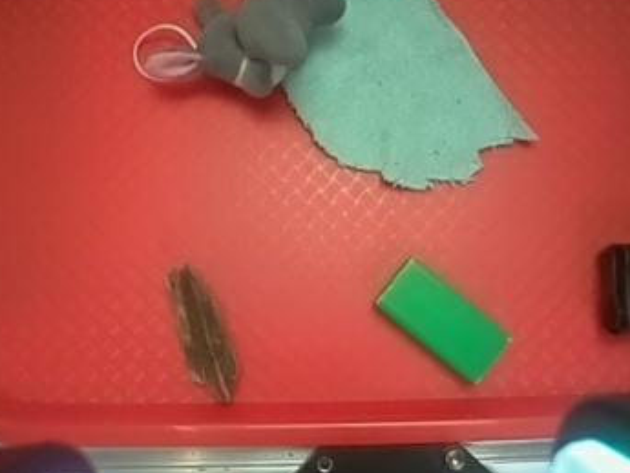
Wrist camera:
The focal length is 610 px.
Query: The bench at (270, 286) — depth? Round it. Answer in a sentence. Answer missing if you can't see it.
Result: missing
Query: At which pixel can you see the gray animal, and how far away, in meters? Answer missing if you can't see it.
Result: (251, 37), 0.27 m
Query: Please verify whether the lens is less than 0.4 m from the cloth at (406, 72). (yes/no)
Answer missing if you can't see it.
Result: Yes.
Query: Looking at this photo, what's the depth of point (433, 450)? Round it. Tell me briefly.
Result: 0.27 m from the camera.
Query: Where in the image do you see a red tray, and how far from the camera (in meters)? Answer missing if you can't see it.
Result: (331, 420), 0.27 m
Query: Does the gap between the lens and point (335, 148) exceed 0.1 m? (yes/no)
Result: Yes.
